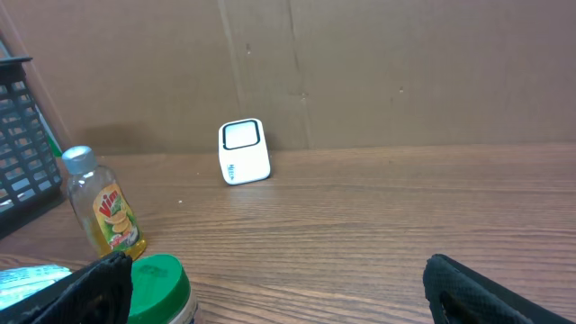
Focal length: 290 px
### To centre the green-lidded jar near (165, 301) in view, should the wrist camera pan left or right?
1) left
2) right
1)

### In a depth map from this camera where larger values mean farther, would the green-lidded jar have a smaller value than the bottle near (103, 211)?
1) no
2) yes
2)

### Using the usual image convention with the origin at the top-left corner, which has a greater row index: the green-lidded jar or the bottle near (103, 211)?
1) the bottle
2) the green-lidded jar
2)

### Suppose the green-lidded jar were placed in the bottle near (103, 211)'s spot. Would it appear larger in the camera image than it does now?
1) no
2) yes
1)

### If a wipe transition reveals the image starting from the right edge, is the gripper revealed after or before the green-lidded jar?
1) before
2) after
1)

